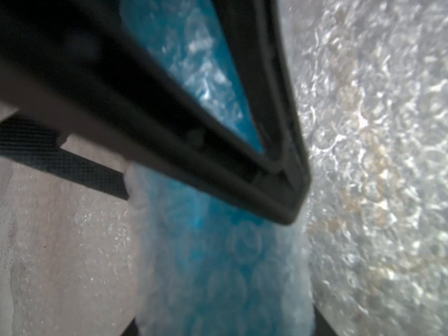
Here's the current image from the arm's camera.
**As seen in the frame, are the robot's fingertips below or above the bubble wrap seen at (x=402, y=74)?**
below

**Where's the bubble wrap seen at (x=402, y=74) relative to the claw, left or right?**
right

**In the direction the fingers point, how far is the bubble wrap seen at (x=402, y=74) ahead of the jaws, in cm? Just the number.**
2.5

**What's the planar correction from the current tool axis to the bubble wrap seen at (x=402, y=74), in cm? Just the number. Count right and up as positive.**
(7.0, 8.7)

